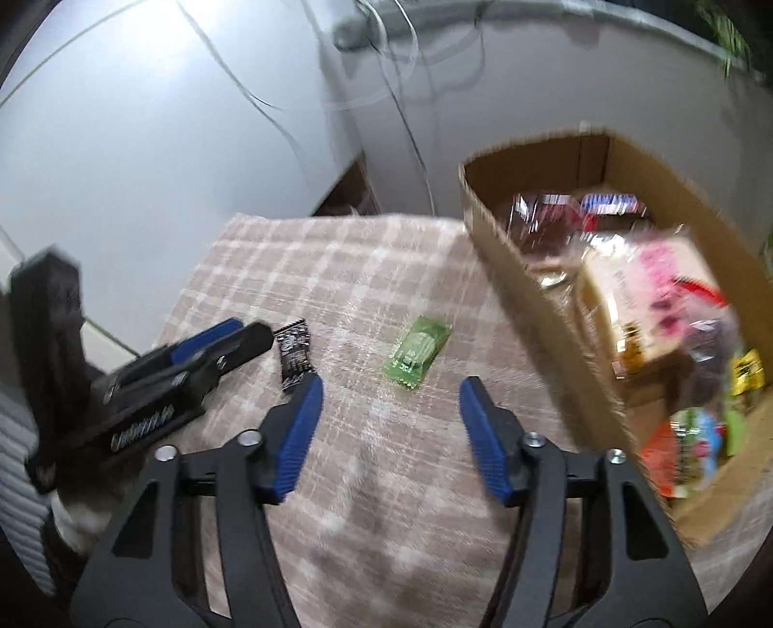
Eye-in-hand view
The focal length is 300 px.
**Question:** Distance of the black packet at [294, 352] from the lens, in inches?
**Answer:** 7.9

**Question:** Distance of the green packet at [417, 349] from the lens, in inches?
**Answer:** 7.1

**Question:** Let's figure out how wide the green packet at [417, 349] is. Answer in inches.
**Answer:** 0.9

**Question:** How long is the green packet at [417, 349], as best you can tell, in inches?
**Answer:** 1.9

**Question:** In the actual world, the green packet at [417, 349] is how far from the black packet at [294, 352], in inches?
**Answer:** 3.4

